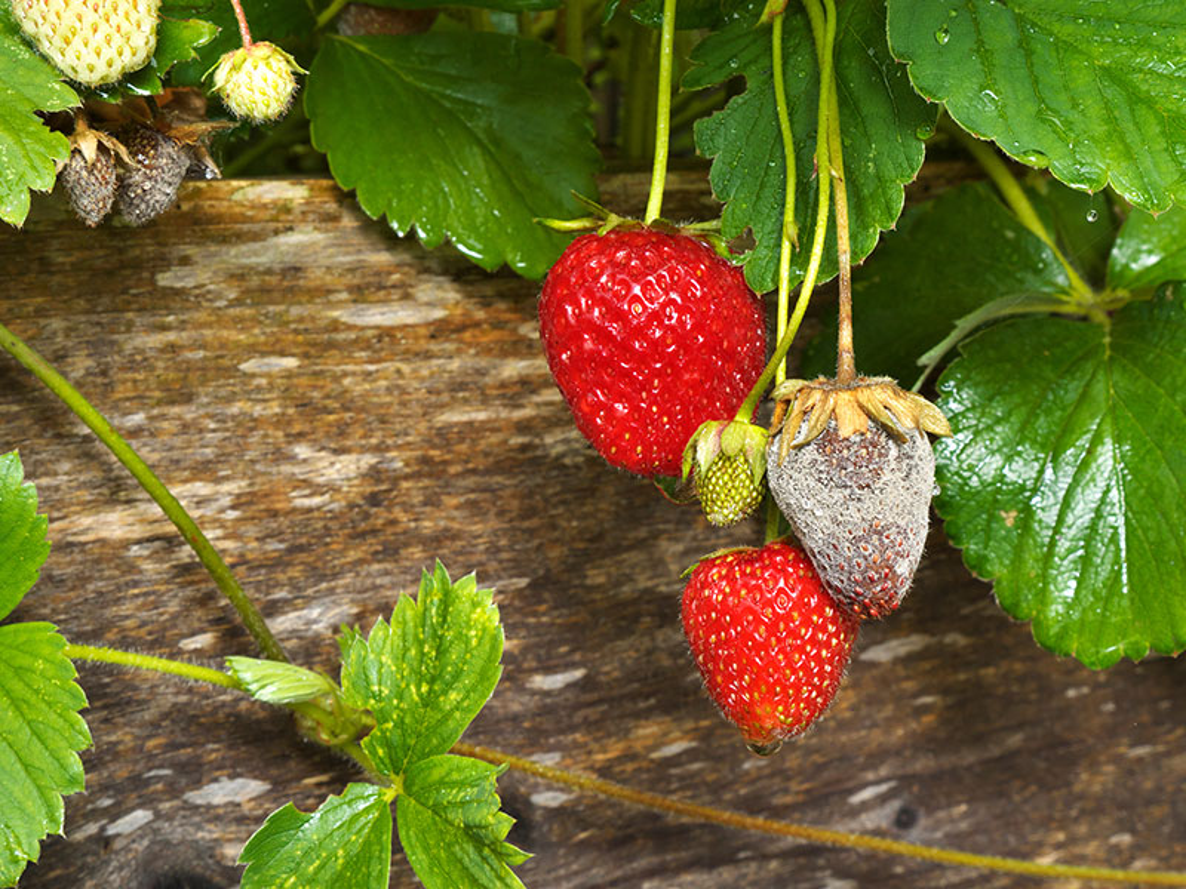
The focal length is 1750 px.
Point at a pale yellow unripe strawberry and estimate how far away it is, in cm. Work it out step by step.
Pixel: (257, 82)
Edge pixels: (214, 82), (304, 71)
Size in pixels = √((304 − 214)² + (82 − 71)²) = 91 px
Real size ≈ 1.5 cm
Depth = focal length × real size / size in pixels = 1750 × 1.5 / 91 = 28.8 cm
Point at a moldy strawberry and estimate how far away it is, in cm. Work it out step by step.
Pixel: (856, 483)
Edge pixels: (838, 383), (879, 617)
Size in pixels = √((879 − 838)² + (617 − 383)²) = 238 px
Real size ≈ 3.7 cm
Depth = focal length × real size / size in pixels = 1750 × 3.7 / 238 = 27.2 cm
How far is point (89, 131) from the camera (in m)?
0.30
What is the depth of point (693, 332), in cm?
28.6
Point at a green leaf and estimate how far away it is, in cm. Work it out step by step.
Pixel: (457, 138)
Edge pixels: (312, 76), (590, 194)
Size in pixels = √((590 − 312)² + (194 − 76)²) = 302 px
Real size ≈ 6.0 cm
Depth = focal length × real size / size in pixels = 1750 × 6.0 / 302 = 34.8 cm
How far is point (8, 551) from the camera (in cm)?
30.1
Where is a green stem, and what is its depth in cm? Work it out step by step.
Pixel: (786, 191)
Edge pixels: (780, 14), (786, 375)
Size in pixels = √((786 − 780)² + (375 − 14)²) = 361 px
Real size ≈ 6.0 cm
Depth = focal length × real size / size in pixels = 1750 × 6.0 / 361 = 29.1 cm
